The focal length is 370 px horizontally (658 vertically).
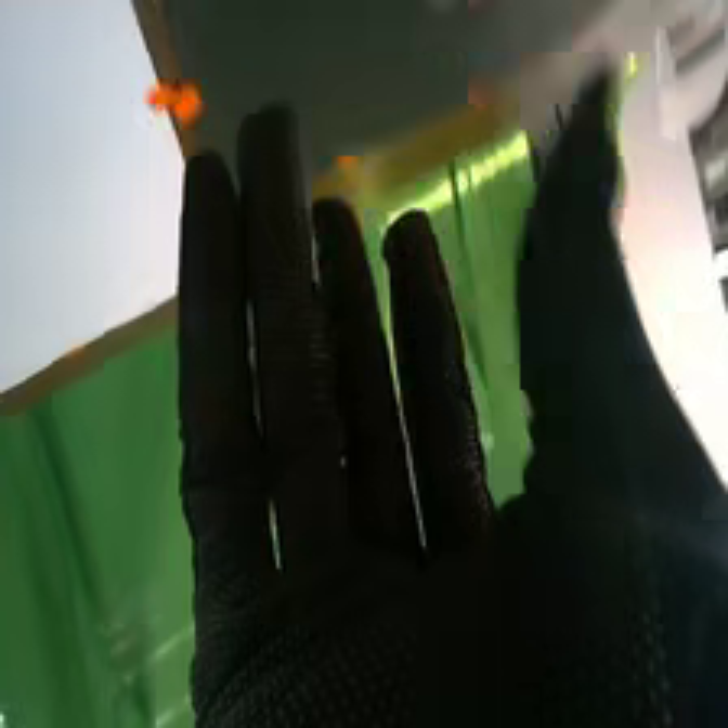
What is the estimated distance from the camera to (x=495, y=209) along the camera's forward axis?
55.63 inches

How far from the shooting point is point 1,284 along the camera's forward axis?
0.726 feet

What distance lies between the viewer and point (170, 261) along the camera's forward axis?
0.309 meters

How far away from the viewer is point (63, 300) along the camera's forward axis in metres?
0.267

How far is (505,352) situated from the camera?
1.402m

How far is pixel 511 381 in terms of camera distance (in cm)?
140.6

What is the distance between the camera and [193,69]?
188 mm

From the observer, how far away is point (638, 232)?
2.653 metres
